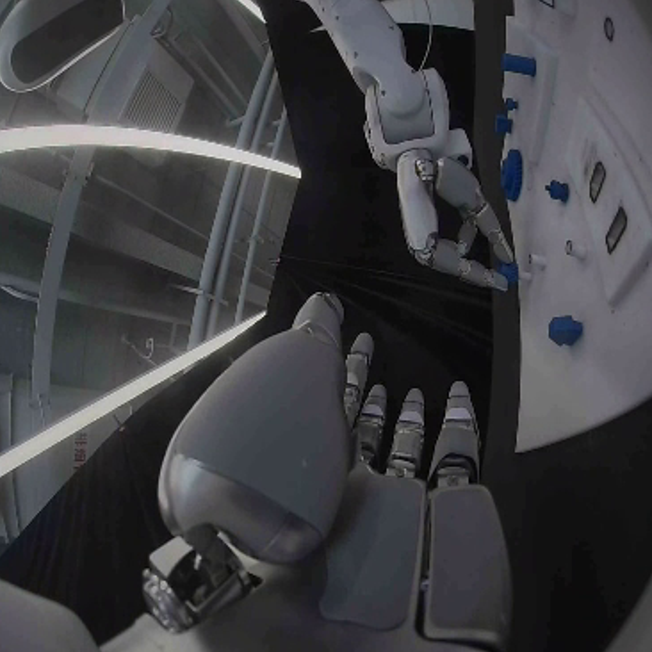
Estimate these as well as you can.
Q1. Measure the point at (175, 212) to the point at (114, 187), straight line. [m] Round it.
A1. around 0.6 m

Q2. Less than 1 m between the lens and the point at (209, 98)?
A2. no

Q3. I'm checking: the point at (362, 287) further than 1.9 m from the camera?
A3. no

